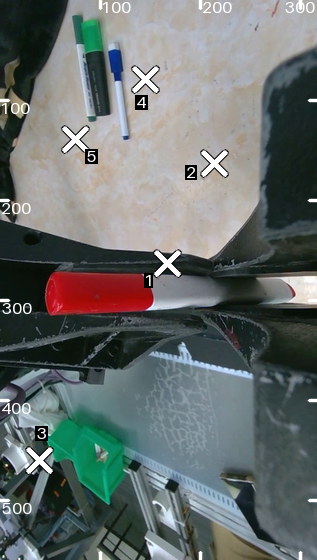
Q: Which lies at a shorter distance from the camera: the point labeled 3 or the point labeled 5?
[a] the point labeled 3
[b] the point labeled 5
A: [b] the point labeled 5
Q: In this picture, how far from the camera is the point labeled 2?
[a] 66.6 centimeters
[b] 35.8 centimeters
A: [b] 35.8 centimeters
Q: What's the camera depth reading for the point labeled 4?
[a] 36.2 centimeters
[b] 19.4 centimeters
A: [a] 36.2 centimeters
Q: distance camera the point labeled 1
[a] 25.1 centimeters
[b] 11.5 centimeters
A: [b] 11.5 centimeters
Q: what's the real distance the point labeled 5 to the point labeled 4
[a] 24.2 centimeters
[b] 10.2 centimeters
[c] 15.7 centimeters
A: [c] 15.7 centimeters
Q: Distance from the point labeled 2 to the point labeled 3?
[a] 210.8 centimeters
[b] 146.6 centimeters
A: [b] 146.6 centimeters
